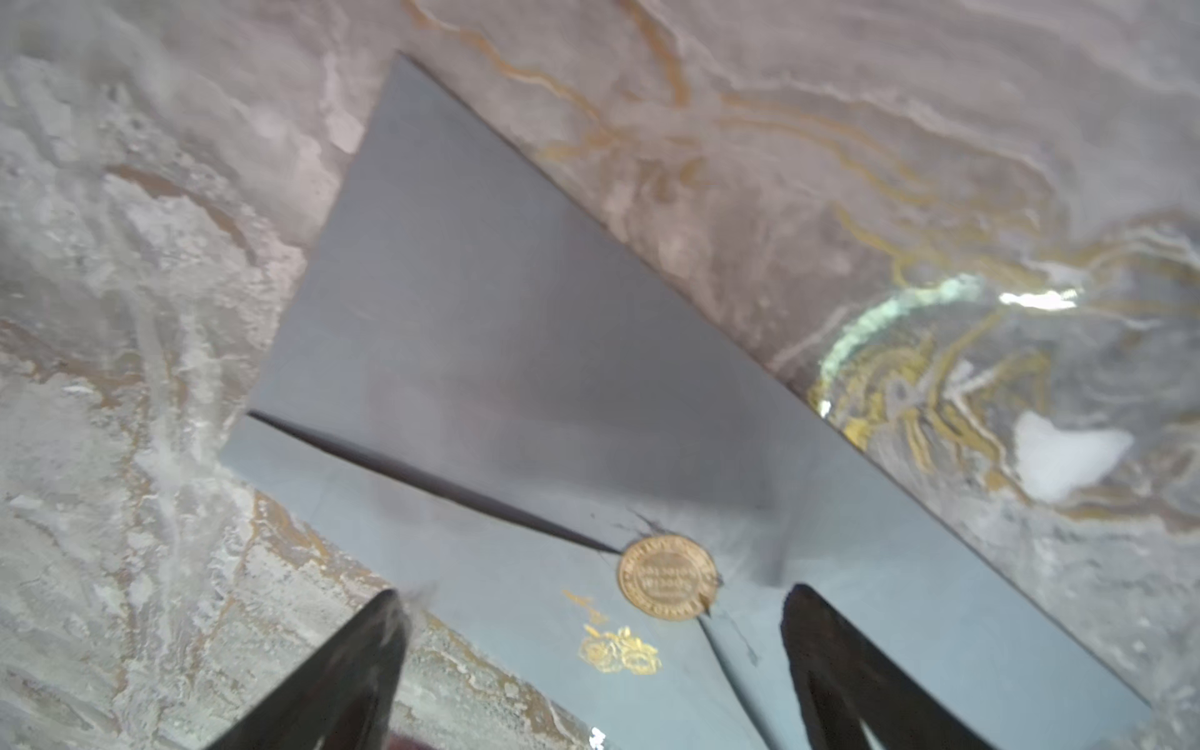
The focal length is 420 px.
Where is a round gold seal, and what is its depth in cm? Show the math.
Location: (669, 579)
Edges: (619, 560), (717, 593)
Apparent size = √((717 - 619)² + (593 - 560)²) = 103 px
Physical size ≈ 2.6 cm
Depth = focal length · physical size / apparent size = 420 · 2.6 / 103 = 10.6 cm
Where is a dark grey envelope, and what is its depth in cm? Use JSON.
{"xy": [519, 357], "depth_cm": 9.8}
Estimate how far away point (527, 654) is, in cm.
12.8
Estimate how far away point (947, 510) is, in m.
0.093
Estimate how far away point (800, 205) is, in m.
0.080
